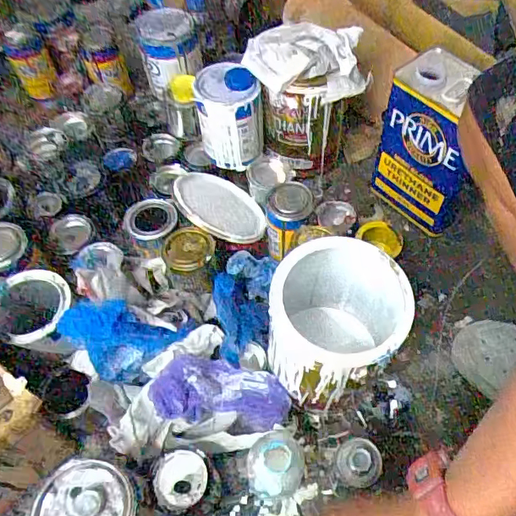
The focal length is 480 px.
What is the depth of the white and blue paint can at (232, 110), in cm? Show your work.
Edge pixels: (225, 61), (236, 171)
True size ≈ 18.0 cm
Apparent size = √((236 - 225)² + (171 - 61)²) = 111 px
Depth = focal length · true size / apparent size = 480 · 18.0 / 111 = 77.8 cm
